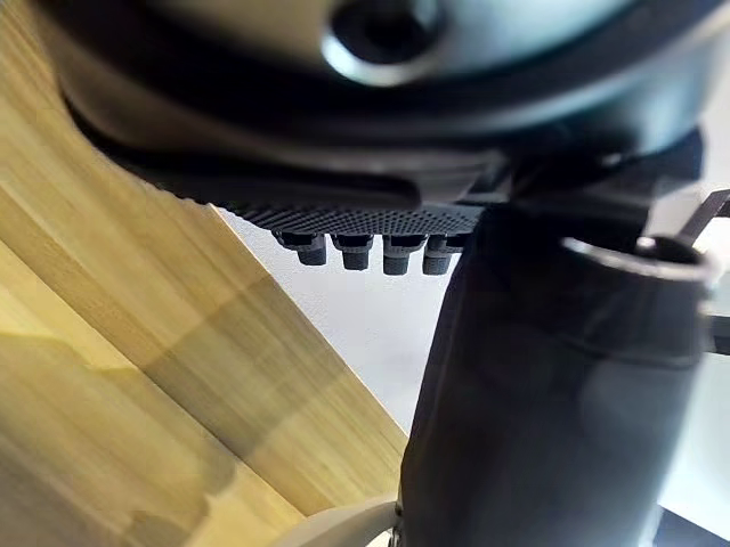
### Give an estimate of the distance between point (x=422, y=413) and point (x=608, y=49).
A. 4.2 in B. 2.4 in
B

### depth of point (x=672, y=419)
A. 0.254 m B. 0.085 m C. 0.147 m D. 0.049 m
D

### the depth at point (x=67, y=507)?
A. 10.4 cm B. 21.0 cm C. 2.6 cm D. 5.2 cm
A

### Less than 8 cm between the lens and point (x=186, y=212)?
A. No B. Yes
A

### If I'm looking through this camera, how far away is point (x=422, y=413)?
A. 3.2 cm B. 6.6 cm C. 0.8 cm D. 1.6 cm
B

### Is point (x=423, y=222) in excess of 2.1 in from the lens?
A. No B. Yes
B

